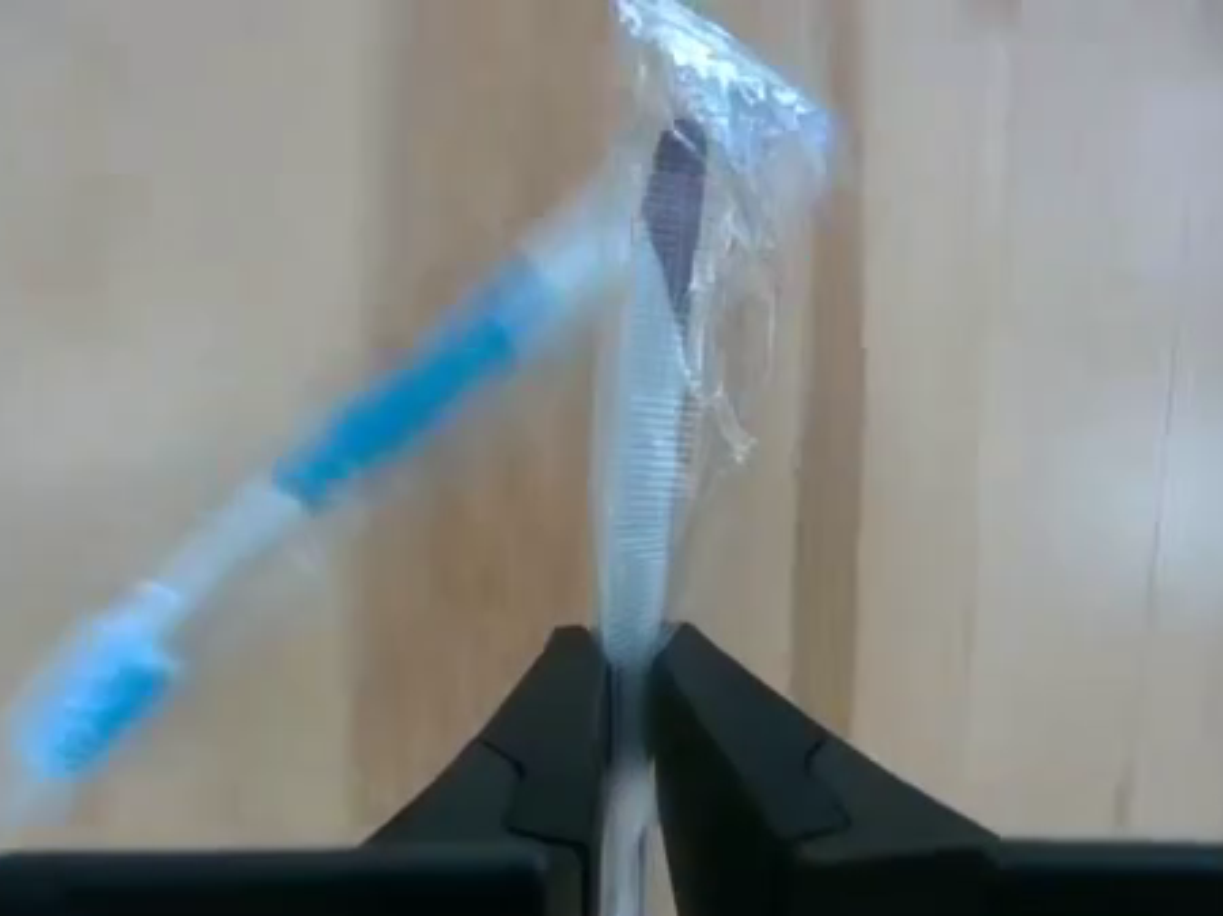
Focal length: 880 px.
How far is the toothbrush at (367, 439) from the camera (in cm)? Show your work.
True span: about 15.9 cm
Edge pixels: (1, 779), (623, 203)
Span in pixels = sqrt((623 - 1)^2 + (779 - 203)^2) = 848 px
Depth = focal length * true span / span in pixels = 880 * 15.9 / 848 = 16.5 cm
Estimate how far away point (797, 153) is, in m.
0.18
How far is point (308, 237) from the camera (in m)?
0.16
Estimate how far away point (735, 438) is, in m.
0.18
